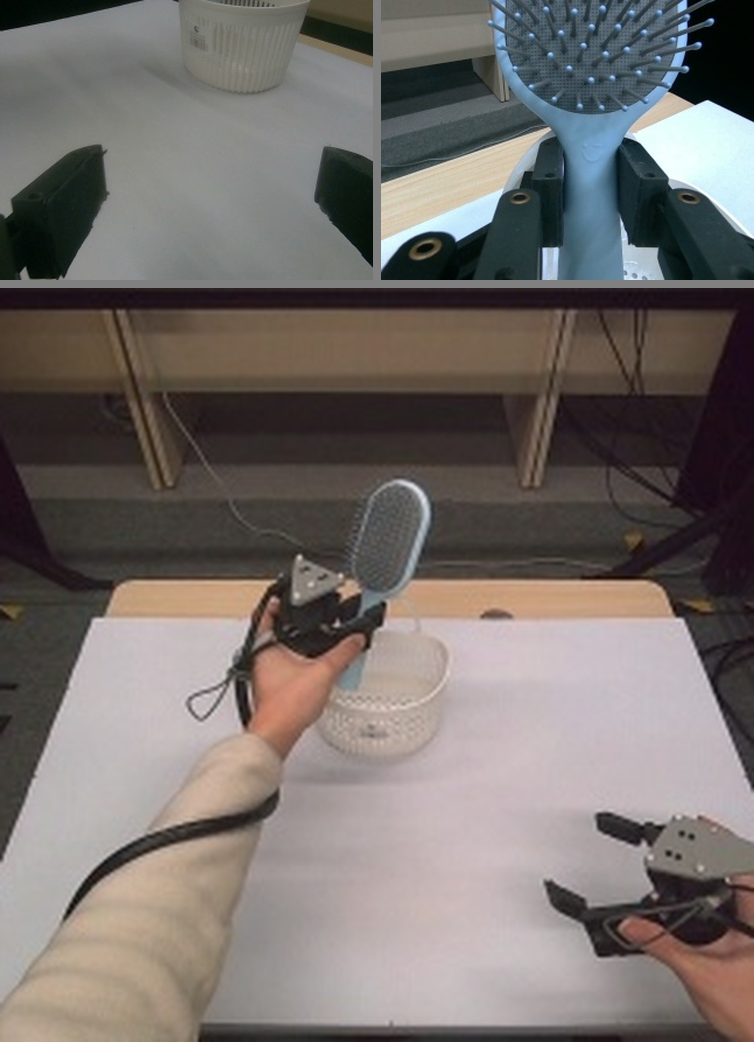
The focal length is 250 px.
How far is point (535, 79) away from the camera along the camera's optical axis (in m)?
0.087

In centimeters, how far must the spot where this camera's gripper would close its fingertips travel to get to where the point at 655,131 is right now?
30.5

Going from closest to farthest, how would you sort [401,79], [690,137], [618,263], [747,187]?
[618,263]
[747,187]
[690,137]
[401,79]

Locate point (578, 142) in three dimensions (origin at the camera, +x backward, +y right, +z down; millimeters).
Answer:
(-92, 4, 1)

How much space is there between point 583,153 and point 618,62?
34 mm

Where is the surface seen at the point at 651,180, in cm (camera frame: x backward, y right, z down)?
(-7.5, 2.5, 1.2)

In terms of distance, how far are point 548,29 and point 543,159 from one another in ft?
0.142

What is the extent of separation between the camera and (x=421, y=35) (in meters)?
1.292

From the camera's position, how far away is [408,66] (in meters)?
1.365

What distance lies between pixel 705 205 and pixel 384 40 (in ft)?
5.155

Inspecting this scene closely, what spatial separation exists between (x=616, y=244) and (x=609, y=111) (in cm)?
5.1

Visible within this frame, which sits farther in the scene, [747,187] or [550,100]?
[747,187]

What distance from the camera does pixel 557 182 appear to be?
0.249 feet

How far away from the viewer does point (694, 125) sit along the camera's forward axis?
16.21 inches

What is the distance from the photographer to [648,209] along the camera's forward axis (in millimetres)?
78

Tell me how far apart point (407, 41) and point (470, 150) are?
25.15 inches

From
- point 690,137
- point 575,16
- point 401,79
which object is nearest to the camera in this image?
point 575,16

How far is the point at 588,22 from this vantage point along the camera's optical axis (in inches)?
3.23

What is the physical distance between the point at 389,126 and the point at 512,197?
5.638 feet

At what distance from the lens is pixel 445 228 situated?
0.243m

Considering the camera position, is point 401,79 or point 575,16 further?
point 401,79

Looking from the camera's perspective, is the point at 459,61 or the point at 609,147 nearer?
the point at 609,147

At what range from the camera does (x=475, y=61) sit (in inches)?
77.26

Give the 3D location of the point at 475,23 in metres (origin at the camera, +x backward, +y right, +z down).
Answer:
(-1.395, -0.506, -0.642)

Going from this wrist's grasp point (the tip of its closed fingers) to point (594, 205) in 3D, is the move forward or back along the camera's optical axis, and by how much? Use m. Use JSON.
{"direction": "back", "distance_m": 0.020}

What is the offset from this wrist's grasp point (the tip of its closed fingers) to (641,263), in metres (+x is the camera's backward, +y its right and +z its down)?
(-0.104, 0.055, 0.100)

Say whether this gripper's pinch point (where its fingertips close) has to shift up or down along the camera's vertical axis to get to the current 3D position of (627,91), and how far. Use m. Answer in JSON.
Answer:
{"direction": "up", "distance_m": 0.024}
